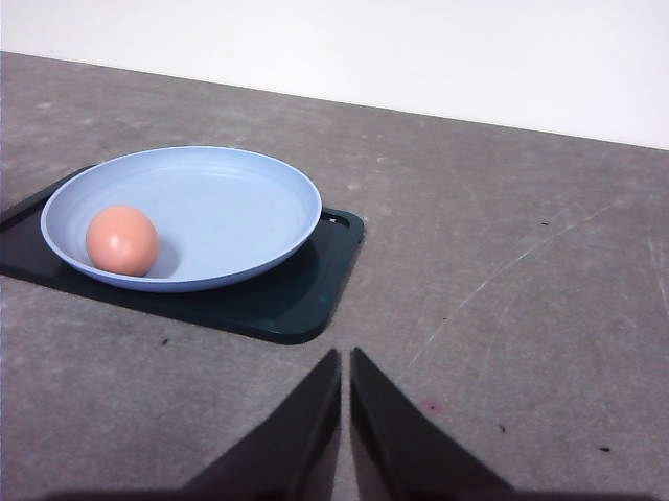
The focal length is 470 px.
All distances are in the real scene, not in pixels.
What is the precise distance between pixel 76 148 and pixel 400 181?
1.105 ft

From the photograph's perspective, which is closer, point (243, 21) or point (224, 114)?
point (224, 114)

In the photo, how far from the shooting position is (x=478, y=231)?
421mm

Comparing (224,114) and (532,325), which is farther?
(224,114)

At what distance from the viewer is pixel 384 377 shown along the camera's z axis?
10.6 centimetres

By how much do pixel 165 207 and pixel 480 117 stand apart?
47.3cm

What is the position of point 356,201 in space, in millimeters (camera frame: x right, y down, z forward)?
(13, -45, 448)

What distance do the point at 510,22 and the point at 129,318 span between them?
0.57 metres

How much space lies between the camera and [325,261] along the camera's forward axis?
13.99 inches

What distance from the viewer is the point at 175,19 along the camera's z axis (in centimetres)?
69.1

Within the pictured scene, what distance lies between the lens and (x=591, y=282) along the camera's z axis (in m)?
0.37

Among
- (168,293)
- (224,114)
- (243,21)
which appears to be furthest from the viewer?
(243,21)

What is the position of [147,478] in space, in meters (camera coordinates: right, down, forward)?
(-0.087, 0.103, 0.212)

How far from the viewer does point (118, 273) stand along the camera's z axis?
281 mm

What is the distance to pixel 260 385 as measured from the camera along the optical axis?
260mm

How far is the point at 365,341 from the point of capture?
11.62 inches

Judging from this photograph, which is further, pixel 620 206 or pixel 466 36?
pixel 466 36

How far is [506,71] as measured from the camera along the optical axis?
0.64 m

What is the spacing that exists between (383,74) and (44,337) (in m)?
0.55

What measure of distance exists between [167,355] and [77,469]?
0.239 feet

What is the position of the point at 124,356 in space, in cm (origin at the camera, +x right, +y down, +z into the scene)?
(-12.3, 6.1, 26.8)

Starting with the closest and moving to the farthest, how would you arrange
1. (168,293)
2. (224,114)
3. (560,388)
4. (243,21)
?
(560,388) < (168,293) < (224,114) < (243,21)

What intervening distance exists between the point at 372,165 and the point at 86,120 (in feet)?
1.11
